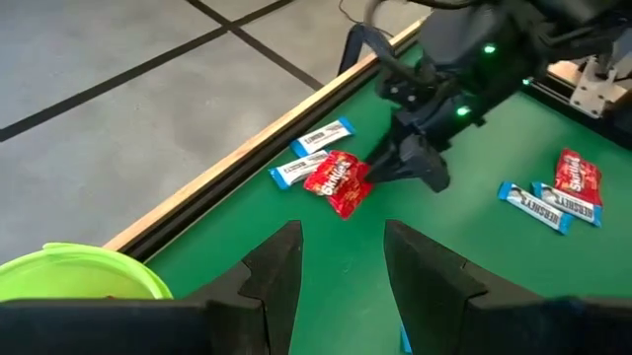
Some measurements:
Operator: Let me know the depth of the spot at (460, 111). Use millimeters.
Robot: 323
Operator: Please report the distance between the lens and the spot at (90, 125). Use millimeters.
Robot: 1452
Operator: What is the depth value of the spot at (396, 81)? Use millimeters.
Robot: 322
